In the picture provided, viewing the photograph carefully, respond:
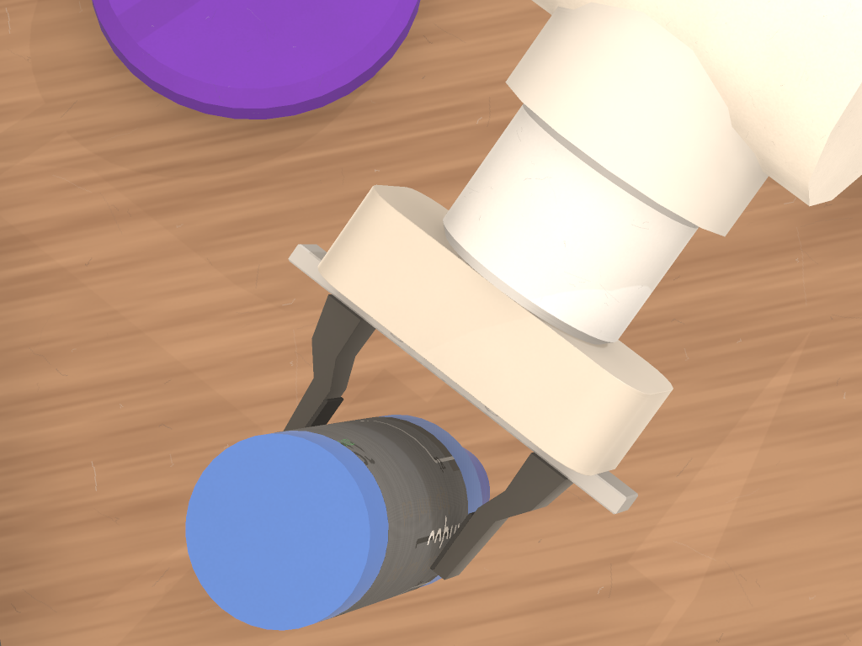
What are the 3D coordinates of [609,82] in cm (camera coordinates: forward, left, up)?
(78.2, -4.7, 6.4)

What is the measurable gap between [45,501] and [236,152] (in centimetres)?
14.0

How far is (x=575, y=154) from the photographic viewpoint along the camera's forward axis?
79.4 cm

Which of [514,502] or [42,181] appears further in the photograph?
[42,181]

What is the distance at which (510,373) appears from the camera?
804 mm

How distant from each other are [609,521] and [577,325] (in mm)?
168

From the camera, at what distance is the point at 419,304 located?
2.662ft

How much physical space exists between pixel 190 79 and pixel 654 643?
247 millimetres

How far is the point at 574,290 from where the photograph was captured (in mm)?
800

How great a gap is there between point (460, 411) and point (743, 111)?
0.745 ft

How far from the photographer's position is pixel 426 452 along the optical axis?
2.735 ft

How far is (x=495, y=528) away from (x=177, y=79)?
0.245m

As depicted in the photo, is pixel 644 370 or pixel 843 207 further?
pixel 843 207

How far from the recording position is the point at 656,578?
952mm

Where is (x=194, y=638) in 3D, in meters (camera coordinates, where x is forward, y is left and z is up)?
(0.944, 0.076, -0.101)

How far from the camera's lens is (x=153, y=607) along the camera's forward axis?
37.30 inches

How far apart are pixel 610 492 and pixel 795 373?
0.182 m

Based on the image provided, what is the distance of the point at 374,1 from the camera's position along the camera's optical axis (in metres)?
1.016

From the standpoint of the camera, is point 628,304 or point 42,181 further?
point 42,181

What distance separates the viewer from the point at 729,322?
98.8 centimetres

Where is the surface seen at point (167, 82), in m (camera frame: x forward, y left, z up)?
(1.007, 0.090, 0.082)
